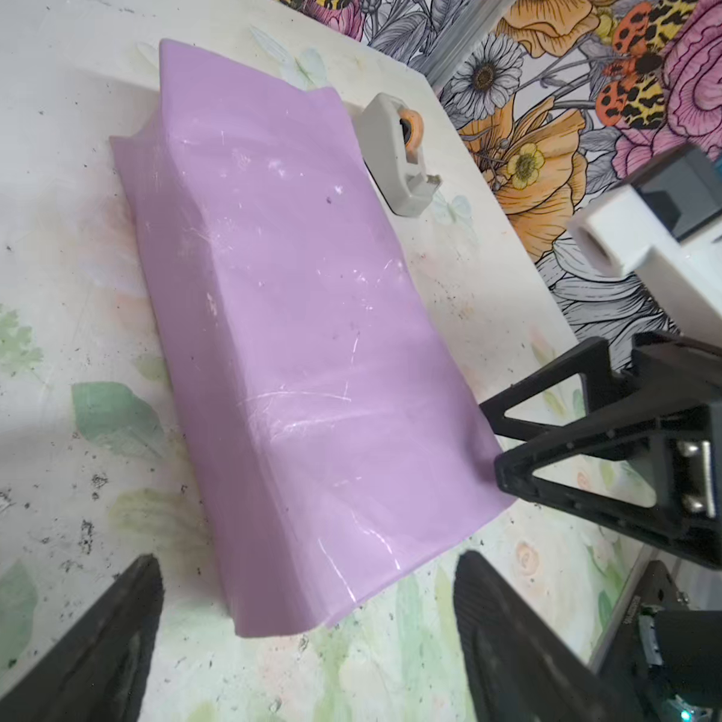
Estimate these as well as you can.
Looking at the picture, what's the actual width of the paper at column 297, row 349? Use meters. 0.147 m
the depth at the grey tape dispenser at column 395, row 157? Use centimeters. Close to 42.5 cm.
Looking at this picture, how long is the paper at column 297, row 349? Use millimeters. Around 261 mm, longest side.
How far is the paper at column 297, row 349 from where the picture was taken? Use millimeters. Roughly 175 mm from the viewpoint.
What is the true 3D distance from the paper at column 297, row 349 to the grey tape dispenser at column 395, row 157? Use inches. Approximately 12.8 in.
